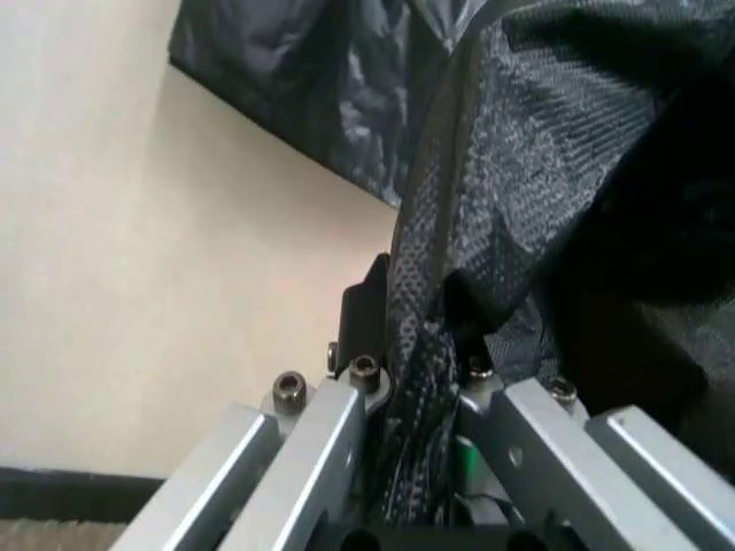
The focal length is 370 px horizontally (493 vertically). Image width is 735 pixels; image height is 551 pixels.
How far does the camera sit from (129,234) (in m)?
0.328

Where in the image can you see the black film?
(539, 172)

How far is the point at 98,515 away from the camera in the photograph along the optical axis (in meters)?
0.427

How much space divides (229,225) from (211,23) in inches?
5.67

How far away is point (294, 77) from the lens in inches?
10.22

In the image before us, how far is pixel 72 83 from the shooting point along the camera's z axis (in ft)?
0.889

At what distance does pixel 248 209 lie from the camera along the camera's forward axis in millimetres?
364

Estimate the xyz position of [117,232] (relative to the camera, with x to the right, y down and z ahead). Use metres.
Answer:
(-0.218, -0.032, 0.323)

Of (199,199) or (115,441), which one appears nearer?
(199,199)

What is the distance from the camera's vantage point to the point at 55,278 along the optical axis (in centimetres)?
31.7

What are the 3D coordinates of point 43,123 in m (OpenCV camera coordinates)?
(-0.241, -0.088, 0.274)

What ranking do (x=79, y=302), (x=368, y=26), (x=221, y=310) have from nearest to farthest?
(x=368, y=26)
(x=79, y=302)
(x=221, y=310)

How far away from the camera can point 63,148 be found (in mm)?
284

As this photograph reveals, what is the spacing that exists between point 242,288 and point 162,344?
3.59 inches

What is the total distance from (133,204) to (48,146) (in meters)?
0.063

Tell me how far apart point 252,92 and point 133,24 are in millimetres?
100

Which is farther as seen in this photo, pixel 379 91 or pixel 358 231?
pixel 358 231

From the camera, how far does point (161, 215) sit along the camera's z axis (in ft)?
1.092
